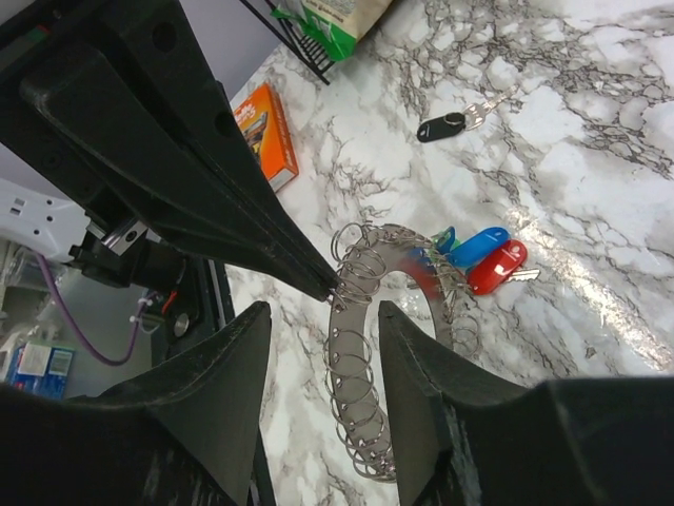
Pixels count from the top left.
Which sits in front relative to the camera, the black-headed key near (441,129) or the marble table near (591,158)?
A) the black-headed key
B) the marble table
B
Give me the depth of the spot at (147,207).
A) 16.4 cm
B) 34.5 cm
A
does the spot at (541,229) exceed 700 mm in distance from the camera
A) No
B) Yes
A
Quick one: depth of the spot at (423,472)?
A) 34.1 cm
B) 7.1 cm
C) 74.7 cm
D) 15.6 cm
B
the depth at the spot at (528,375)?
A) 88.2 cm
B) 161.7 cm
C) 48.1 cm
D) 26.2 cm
D
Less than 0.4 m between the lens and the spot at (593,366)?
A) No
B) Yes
B
